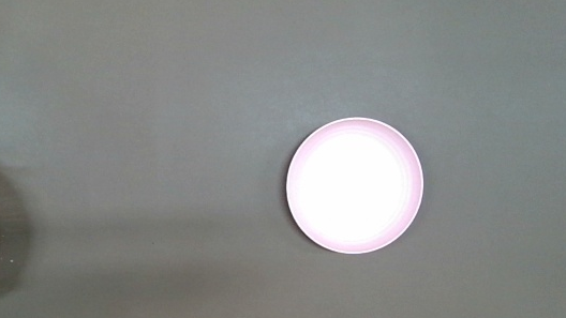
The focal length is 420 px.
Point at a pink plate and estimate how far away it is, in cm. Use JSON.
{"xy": [355, 177], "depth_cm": 61.1}
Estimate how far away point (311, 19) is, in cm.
59.8
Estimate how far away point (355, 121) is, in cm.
59.7
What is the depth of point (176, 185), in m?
0.624
